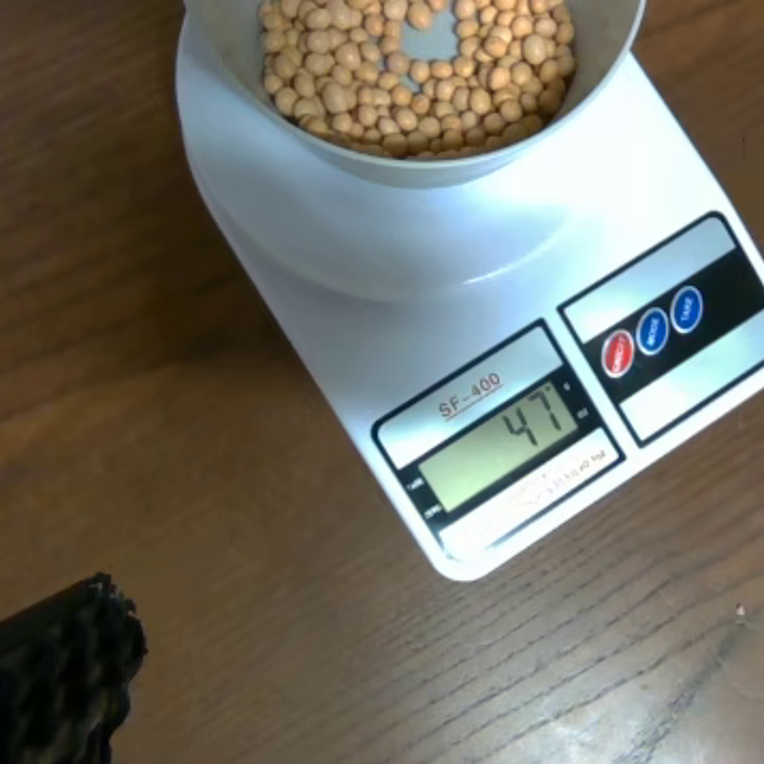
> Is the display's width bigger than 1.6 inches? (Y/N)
N
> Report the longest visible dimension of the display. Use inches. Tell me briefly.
2.0 inches, roughly.
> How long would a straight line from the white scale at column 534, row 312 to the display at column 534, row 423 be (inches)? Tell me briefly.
It's about 1.4 inches.
